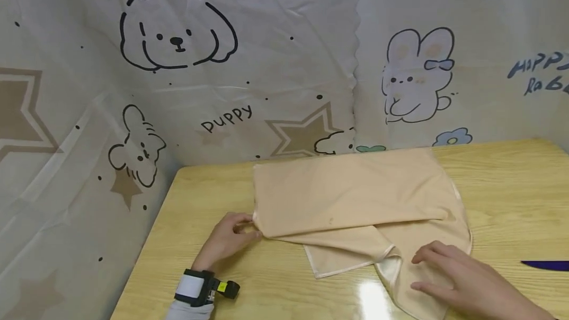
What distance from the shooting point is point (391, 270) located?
0.51 meters

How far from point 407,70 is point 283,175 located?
398 mm

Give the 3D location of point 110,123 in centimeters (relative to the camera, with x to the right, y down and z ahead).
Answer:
(-40.2, -9.3, 58.9)

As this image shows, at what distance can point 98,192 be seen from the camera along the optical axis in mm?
517

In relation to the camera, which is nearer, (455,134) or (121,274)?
(121,274)

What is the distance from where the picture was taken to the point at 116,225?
55.6cm

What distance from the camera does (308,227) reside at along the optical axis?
0.58m

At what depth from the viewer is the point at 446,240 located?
0.53 m

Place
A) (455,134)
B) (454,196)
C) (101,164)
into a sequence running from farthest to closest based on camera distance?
1. (455,134)
2. (454,196)
3. (101,164)

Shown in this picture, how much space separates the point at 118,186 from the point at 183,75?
308 millimetres

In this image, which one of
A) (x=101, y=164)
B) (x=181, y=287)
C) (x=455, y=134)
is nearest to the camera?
(x=181, y=287)

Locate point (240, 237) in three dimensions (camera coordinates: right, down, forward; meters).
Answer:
(-0.087, 0.172, 0.530)

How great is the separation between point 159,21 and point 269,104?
0.918ft

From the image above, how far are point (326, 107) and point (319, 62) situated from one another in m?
0.13

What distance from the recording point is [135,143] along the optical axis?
66.9cm

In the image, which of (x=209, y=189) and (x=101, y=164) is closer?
(x=101, y=164)

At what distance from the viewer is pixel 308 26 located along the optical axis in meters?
0.47

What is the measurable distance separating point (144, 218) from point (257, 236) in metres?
0.30

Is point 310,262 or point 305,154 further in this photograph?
point 305,154

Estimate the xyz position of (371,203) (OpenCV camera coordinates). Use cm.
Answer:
(19.3, 10.7, 59.8)

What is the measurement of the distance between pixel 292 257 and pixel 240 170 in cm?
31.1

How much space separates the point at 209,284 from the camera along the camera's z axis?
45.8 cm

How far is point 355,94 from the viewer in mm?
577
